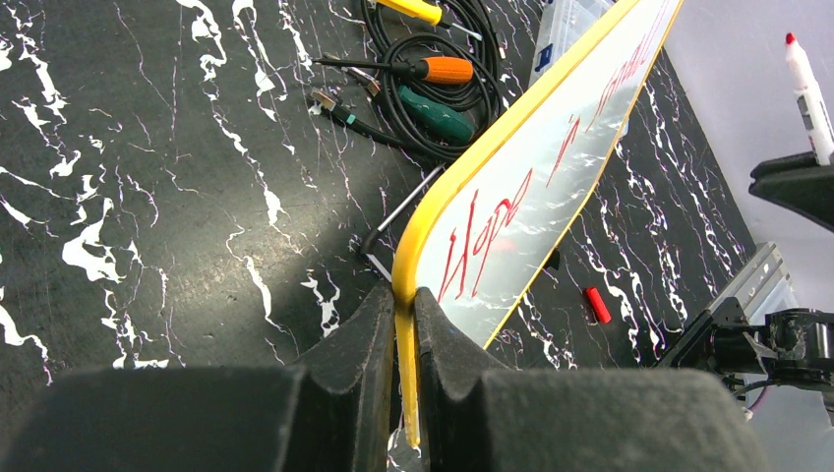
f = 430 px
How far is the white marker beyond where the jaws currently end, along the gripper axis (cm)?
About 12.8 cm along the axis.

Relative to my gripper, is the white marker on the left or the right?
Looks like right.

